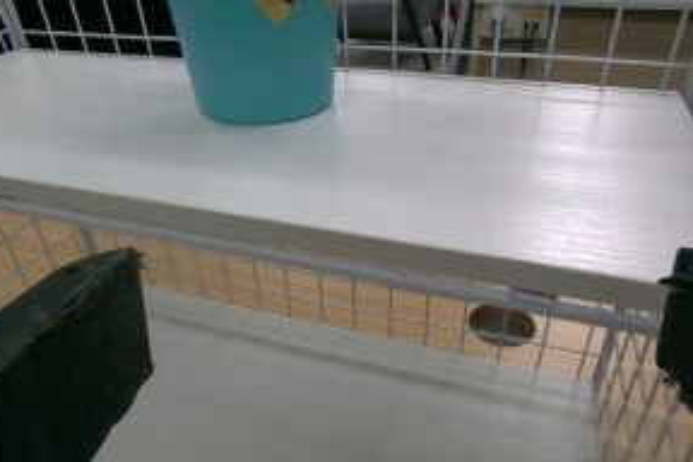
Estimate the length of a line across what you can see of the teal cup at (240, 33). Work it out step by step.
Physical size ≈ 6.0 cm
Opposite edges: (179, 33), (335, 33)
Apparent size = 335 − 179 = 156 px
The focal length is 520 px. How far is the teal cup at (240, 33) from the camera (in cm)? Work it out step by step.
Depth = focal length × physical size / apparent size = 520 × 6.0 / 156 = 20.0 cm
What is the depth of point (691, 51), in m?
1.37
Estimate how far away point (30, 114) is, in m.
0.24
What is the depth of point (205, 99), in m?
0.21
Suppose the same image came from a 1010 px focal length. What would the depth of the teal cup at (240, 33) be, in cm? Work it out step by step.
Depth = focal length × physical size / apparent size = 1010 × 6.0 / 156 = 38.8 cm
